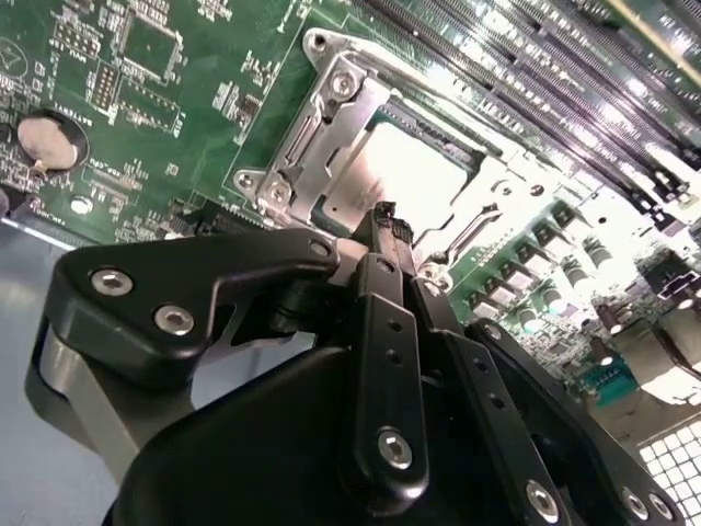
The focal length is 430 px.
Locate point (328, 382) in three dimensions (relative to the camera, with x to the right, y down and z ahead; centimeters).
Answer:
(-0.4, 2.2, 8.0)

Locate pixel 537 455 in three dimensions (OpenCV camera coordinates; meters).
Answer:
(0.033, 0.034, 0.074)

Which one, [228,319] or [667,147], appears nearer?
[228,319]

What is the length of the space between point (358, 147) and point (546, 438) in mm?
103

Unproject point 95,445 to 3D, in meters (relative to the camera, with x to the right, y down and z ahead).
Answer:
(-0.040, 0.029, 0.068)

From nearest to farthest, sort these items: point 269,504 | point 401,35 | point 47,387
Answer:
1. point 269,504
2. point 47,387
3. point 401,35

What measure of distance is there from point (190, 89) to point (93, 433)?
115mm

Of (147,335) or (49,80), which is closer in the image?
(147,335)

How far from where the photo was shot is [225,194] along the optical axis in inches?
6.64

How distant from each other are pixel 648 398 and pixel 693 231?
84 mm

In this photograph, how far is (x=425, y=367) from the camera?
102 mm

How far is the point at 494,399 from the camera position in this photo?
0.278ft

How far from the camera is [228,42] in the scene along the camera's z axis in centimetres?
13.6

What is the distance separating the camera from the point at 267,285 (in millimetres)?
98

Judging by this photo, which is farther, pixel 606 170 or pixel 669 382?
pixel 669 382

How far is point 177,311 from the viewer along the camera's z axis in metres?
0.073

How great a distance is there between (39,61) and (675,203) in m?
0.219

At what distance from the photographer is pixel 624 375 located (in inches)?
8.38

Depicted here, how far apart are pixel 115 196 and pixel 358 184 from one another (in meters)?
0.098

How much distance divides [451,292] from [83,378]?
6.04 inches

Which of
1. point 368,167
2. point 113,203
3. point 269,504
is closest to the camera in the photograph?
point 269,504

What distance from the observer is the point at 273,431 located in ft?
0.216

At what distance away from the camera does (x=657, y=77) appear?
135mm
